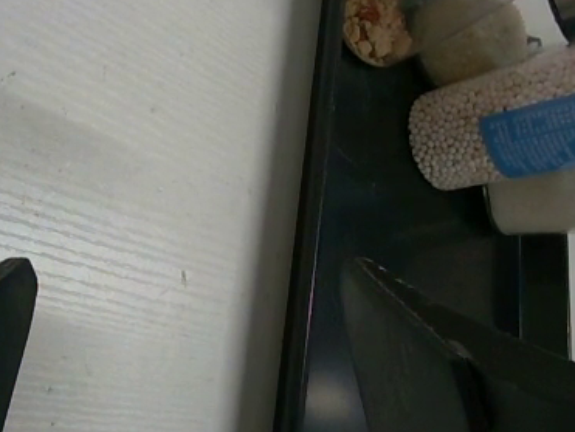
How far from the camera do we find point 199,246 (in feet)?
0.76

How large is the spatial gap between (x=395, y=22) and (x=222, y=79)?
0.10 m

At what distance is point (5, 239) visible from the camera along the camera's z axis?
6.97 inches

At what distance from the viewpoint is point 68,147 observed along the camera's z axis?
19.7cm

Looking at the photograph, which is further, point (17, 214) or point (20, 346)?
point (17, 214)

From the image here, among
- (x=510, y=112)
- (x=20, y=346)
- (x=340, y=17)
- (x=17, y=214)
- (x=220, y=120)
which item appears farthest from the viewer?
(x=510, y=112)

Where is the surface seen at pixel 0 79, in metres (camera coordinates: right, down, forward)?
(-0.092, -0.044, 0.183)

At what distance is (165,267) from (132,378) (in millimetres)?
41

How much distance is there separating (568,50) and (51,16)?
9.32 inches

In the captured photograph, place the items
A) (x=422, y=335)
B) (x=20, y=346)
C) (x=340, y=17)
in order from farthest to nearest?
1. (x=340, y=17)
2. (x=20, y=346)
3. (x=422, y=335)

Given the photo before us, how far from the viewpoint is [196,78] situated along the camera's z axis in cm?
24.3

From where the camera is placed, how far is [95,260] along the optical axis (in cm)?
19.8

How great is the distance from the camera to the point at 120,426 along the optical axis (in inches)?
7.75

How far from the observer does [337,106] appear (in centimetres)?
30.6

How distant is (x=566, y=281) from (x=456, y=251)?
0.09m

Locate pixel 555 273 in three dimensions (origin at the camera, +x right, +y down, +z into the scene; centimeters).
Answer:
(17.1, 3.7, 41.6)

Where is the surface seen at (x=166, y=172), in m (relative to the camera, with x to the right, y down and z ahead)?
(-0.046, -0.016, 0.225)

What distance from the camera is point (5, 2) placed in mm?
187

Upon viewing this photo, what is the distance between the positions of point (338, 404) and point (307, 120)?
13.1 centimetres

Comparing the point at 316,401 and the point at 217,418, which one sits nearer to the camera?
the point at 217,418

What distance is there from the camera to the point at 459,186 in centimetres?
35.2

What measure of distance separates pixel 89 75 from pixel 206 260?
82 mm

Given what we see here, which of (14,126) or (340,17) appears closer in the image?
(14,126)
